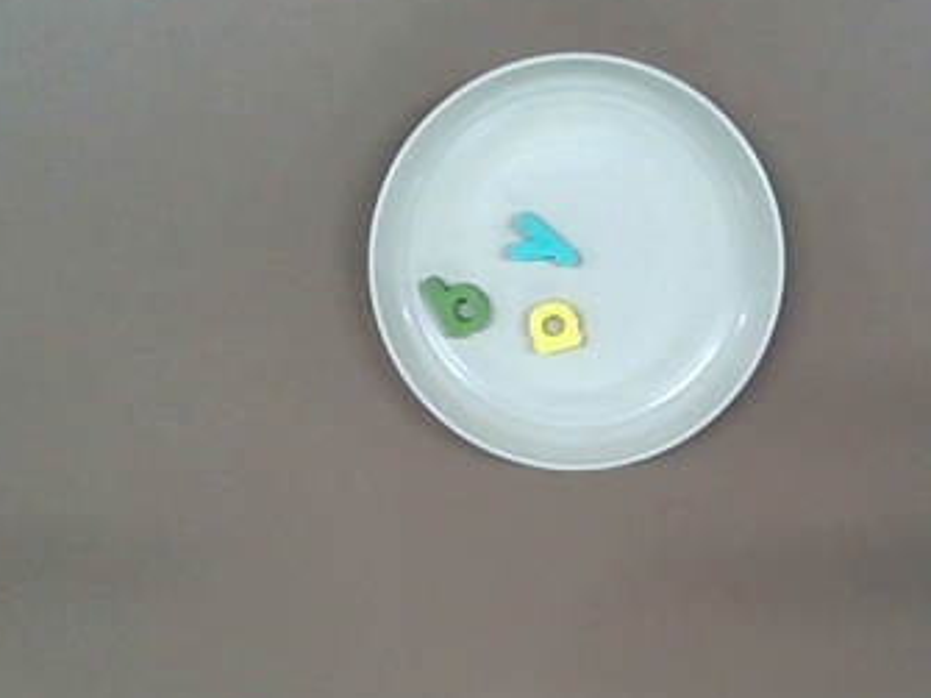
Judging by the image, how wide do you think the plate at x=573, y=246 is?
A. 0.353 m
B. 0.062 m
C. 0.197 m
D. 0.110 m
C
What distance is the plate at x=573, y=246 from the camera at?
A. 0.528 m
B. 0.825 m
A
